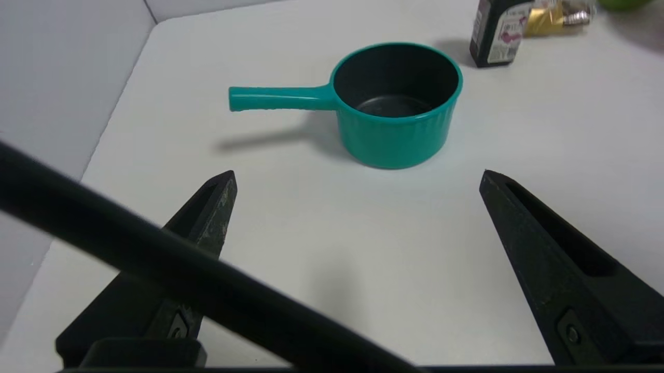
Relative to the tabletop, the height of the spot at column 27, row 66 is ten centimetres.
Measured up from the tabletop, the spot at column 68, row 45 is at eight centimetres.
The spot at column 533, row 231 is fifteen centimetres above the tabletop.
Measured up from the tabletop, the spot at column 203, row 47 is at zero centimetres.
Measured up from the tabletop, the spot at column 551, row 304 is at fourteen centimetres.
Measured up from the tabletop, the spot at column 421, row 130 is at five centimetres.
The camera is twenty-four centimetres above the tabletop.
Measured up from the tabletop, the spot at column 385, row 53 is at six centimetres.
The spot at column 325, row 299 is zero centimetres above the tabletop.
